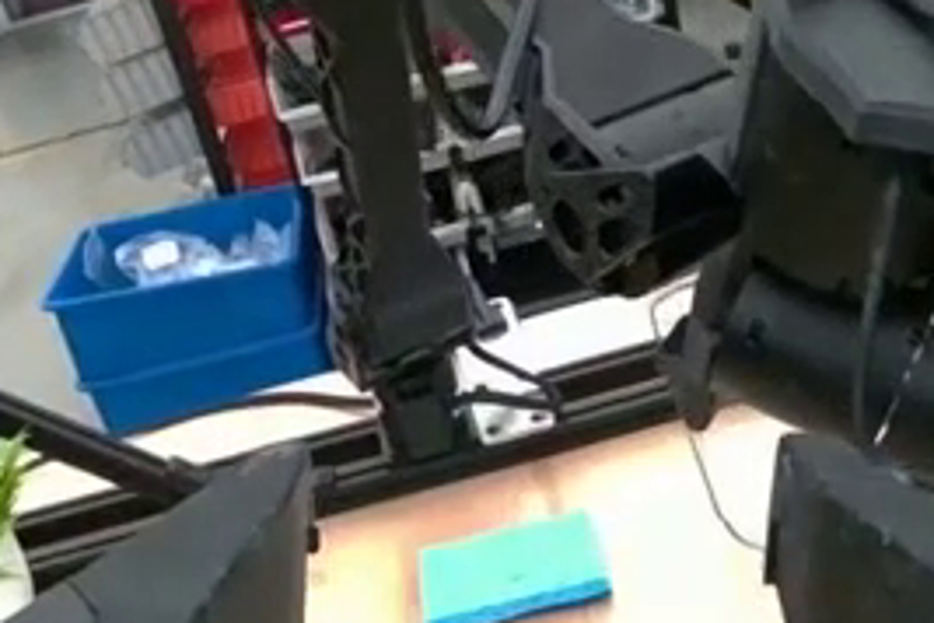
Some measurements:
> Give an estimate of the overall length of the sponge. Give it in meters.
Estimated 0.104 m.
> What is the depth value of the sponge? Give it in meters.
0.632 m from the camera.
